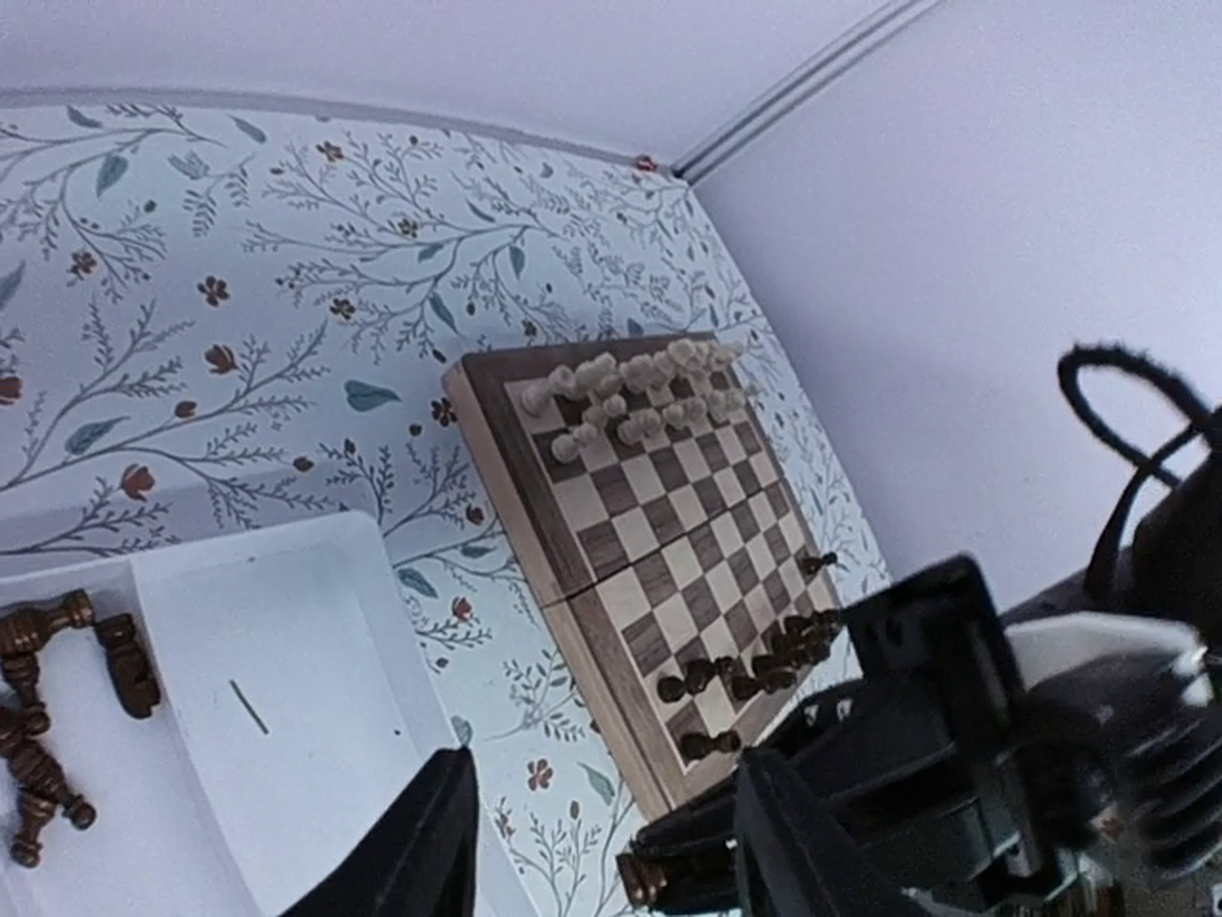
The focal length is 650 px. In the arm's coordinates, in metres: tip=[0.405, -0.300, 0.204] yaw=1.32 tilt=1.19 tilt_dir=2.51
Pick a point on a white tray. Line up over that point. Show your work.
White tray: at (231, 807)
Spot straight below the gripper: (280, 784)
Error right in the image ≈ -0.018 m
Error up in the image ≈ -0.013 m
Image right, in the arm's axes = (cos(yaw), sin(yaw)) = (cos(1.32), sin(1.32)) = (0.248, 0.969)
Image up, in the arm's axes = (-sin(yaw), cos(yaw)) = (-0.969, 0.248)
Move = error right × image right + error up × image up = -0.018 × (0.248, 0.969) + (-0.013) × (-0.969, 0.248) = (0.008, -0.021) m
New position = tip + move = (0.405, -0.300) + (0.008, -0.021) = (0.413, -0.321) m
Distance to move = √(0.008² + (-0.021)²) = 0.022 m
Lined up before the move (within 0.02 m)? 0.022 ≥ 0.02, so no
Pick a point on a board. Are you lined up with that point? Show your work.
Board: at (659, 545)
Spot straight below the gripper: (280, 784)
Error right in the image ≈ 0.195 m
Error up in the image ≈ 0.163 m
Image right, in the arm's axes = (cos(yaw), sin(yaw)) = (cos(1.32), sin(1.32)) = (0.248, 0.969)
Image up, in the arm's axes = (-sin(yaw), cos(yaw)) = (-0.969, 0.248)
Move = error right × image right + error up × image up = 0.195 × (0.248, 0.969) + 0.163 × (-0.969, 0.248) = (-0.110, 0.229) m
New position = tip + move = (0.405, -0.300) + (-0.110, 0.229) = (0.295, -0.071) m
Distance to move = √((-0.110)² + 0.229²) = 0.254 m
Lined up (within 0.02 m)? 0.254 ≥ 0.02, so no
